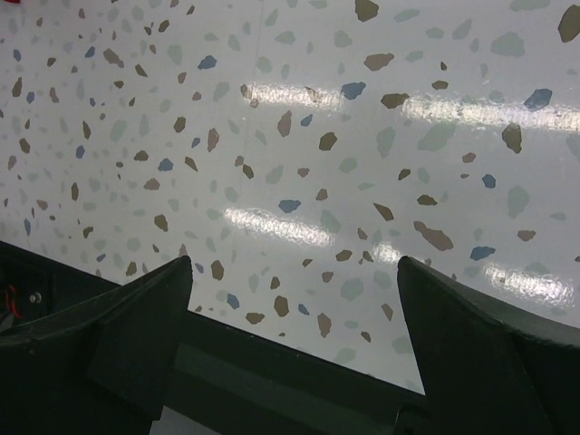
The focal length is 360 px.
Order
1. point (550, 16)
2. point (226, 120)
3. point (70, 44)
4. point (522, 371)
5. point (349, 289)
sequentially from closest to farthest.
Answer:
point (522, 371)
point (550, 16)
point (349, 289)
point (226, 120)
point (70, 44)

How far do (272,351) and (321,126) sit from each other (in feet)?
0.653

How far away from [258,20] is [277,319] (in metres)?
0.252

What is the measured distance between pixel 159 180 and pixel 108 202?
76mm

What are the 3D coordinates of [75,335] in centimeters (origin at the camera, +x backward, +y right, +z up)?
(-7.2, -4.5, -2.3)

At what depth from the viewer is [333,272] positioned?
29.0cm

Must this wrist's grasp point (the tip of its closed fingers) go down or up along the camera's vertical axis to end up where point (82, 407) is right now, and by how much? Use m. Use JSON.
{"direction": "down", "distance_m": 0.021}

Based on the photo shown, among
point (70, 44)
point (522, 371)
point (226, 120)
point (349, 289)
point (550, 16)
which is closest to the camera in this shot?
point (522, 371)

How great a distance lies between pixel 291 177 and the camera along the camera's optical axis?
0.964 feet

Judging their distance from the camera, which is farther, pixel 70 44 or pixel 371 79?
pixel 70 44

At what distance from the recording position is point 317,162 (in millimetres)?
284

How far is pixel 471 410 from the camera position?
8.7cm

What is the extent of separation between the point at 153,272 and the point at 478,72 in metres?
0.233

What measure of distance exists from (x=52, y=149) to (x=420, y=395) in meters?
0.454

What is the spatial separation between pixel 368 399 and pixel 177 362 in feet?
0.642

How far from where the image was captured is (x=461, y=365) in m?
0.092

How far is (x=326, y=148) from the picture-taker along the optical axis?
27.9 cm

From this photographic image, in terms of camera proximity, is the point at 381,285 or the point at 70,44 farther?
the point at 70,44

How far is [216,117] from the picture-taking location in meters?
0.314

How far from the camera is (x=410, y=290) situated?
0.132 meters

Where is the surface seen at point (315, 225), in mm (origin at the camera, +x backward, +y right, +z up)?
(-290, 15, -2)

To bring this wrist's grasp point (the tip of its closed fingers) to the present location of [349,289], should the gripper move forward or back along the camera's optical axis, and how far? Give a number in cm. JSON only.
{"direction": "forward", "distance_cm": 13.7}

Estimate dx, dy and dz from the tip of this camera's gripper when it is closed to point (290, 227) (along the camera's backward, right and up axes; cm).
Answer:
(-15.0, -0.4, 1.5)

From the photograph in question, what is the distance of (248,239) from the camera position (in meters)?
0.317

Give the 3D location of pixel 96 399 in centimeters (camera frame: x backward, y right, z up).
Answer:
(-7.9, -4.5, -3.9)

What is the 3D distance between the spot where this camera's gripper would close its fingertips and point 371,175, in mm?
143

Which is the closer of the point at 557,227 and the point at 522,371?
the point at 522,371
